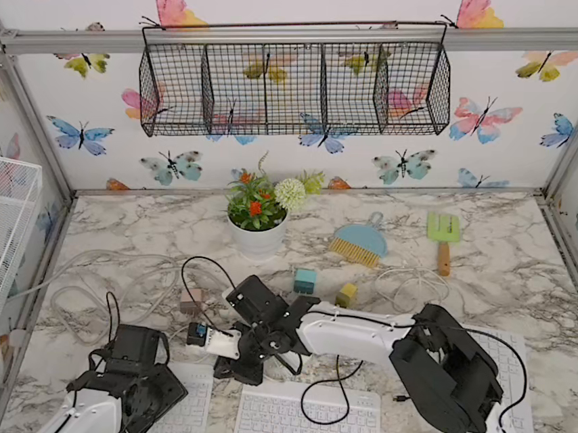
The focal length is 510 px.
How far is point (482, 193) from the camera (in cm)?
124.0
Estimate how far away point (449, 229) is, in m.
1.16
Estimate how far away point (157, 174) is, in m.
1.25
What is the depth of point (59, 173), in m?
1.20
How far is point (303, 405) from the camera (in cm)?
89.2
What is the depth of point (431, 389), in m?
0.56
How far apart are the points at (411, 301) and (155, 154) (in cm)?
67.0
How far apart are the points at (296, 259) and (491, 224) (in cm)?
46.6
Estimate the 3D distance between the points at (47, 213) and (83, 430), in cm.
80.0
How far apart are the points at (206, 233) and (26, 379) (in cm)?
46.3
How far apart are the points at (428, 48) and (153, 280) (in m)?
0.71
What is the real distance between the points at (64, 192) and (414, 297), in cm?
85.5
